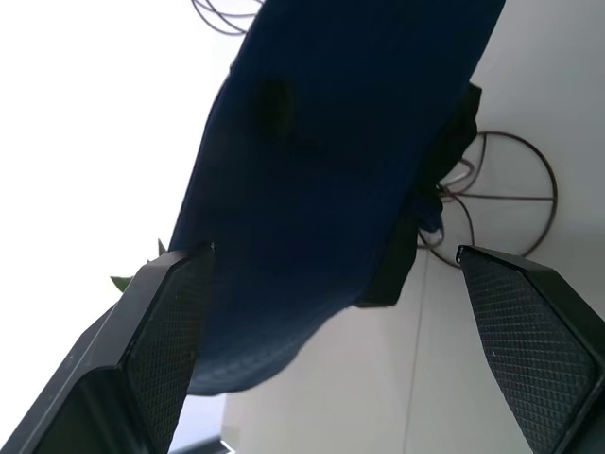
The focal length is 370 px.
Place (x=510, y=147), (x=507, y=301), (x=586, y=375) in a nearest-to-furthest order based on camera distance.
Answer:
(x=586, y=375) → (x=507, y=301) → (x=510, y=147)

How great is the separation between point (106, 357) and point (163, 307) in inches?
0.51

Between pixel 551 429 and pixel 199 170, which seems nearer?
pixel 551 429

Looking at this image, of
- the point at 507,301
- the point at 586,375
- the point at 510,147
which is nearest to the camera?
the point at 586,375

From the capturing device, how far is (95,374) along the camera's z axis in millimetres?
55

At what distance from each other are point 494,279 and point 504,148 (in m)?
0.354

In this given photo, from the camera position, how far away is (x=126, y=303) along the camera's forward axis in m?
0.067

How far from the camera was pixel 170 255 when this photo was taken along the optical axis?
8.4 cm

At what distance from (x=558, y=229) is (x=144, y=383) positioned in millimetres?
389

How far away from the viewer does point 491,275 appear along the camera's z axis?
0.290 ft

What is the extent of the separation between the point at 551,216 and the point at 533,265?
0.327 meters

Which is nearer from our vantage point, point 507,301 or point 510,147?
point 507,301

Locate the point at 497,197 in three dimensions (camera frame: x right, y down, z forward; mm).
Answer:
(202, -33, 384)

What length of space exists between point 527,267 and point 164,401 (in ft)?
0.256

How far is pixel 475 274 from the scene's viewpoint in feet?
0.317

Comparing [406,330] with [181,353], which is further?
[406,330]

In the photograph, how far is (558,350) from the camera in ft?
0.216

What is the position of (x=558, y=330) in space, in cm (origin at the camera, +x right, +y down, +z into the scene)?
(4.6, 1.8, 6.6)

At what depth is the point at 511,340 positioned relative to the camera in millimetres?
79

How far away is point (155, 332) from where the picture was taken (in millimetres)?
65

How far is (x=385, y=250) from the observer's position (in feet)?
0.609

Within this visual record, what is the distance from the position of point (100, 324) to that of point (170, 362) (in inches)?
0.60

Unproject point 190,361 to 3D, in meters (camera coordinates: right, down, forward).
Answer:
(-0.025, 0.030, 0.082)
